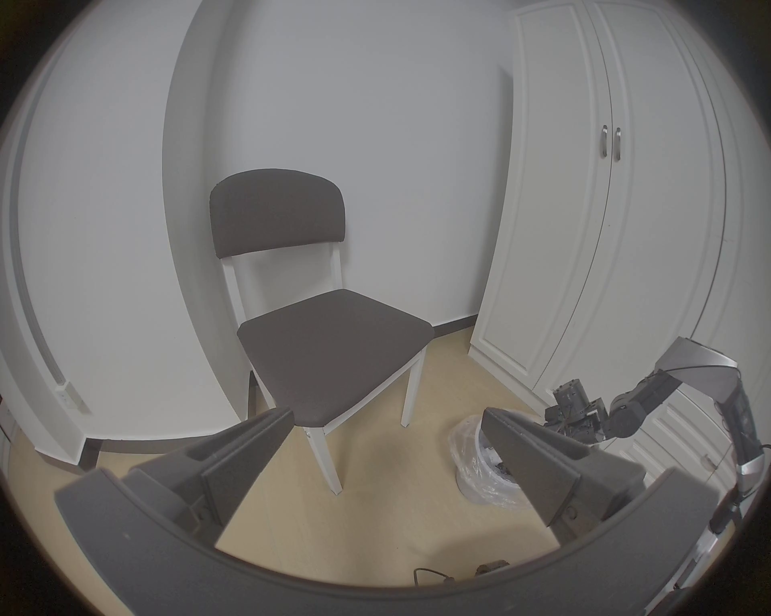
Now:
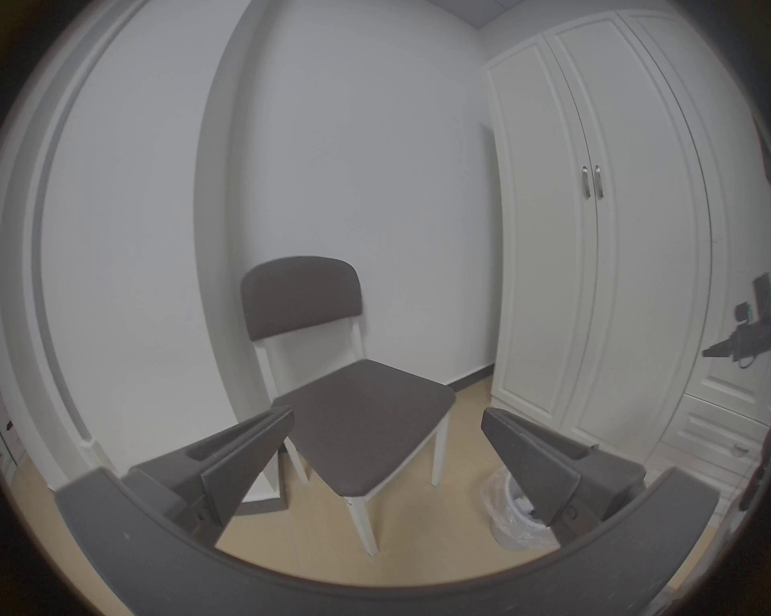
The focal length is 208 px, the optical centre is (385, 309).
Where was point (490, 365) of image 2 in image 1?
[474, 315]
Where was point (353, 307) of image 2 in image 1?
[335, 232]
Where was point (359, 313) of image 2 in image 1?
[341, 239]
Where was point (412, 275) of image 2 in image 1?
[403, 206]
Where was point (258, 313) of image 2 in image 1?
[227, 227]
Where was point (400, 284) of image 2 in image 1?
[390, 214]
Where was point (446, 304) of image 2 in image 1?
[436, 244]
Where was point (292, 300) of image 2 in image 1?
[266, 215]
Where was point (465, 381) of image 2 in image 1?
[446, 327]
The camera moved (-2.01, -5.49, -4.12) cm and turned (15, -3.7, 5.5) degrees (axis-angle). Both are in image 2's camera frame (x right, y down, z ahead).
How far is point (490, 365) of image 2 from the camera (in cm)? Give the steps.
Same point in image 1: (474, 315)
Lens distortion: too large to triangulate
Depth ≈ 129.8 cm
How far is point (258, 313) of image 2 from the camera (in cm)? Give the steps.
Same point in image 1: (227, 227)
Lens distortion: too large to triangulate
Depth ≈ 47.4 cm
